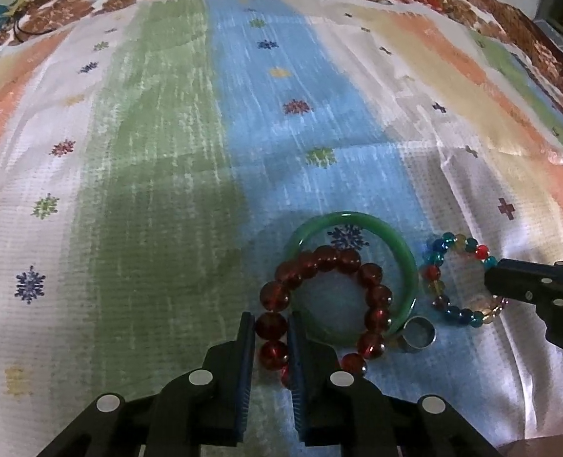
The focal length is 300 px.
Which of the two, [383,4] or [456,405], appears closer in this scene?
[456,405]

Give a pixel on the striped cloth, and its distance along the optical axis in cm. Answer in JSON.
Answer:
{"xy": [167, 171], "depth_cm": 17.7}

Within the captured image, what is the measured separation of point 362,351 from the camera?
0.405ft

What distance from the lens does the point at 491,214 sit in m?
0.183

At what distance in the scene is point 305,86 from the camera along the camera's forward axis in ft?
0.777

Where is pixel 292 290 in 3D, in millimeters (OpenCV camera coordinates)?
(6, 31, 146)

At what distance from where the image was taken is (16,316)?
11.2 cm

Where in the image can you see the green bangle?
(404, 269)

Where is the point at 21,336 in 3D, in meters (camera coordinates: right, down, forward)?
(-0.140, 0.055, 0.107)

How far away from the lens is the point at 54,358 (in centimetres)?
10.7

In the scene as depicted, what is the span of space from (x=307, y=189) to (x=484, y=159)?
0.171 metres

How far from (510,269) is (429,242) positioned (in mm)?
55

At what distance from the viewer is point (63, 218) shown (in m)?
0.152

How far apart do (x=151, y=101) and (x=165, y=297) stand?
16.5 centimetres

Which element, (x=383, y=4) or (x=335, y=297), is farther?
(x=383, y=4)

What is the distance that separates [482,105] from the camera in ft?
0.898

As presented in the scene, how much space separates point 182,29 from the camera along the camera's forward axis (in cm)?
28.7

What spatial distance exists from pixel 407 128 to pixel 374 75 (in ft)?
0.269

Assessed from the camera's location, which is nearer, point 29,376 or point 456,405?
point 29,376
